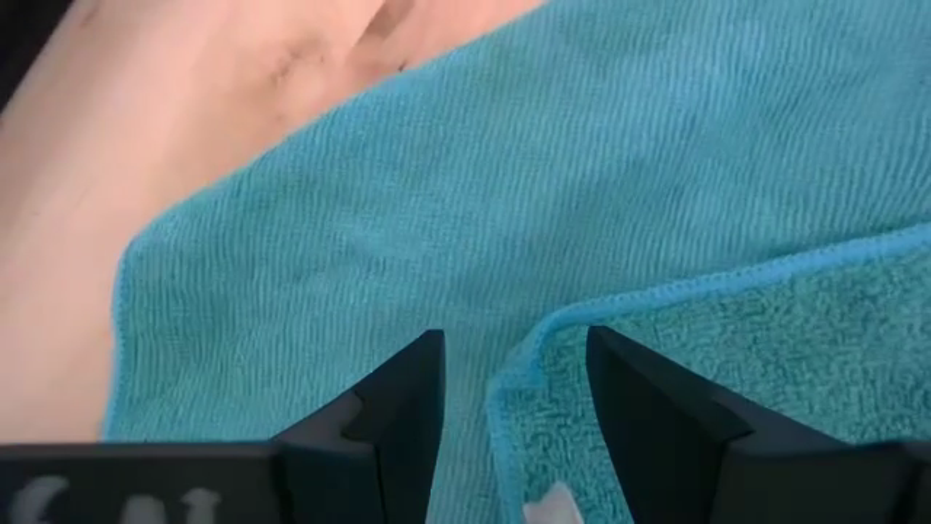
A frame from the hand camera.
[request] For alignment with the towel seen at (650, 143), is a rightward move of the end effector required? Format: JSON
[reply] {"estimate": true}
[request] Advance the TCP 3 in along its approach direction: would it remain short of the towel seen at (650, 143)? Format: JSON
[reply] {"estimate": false}
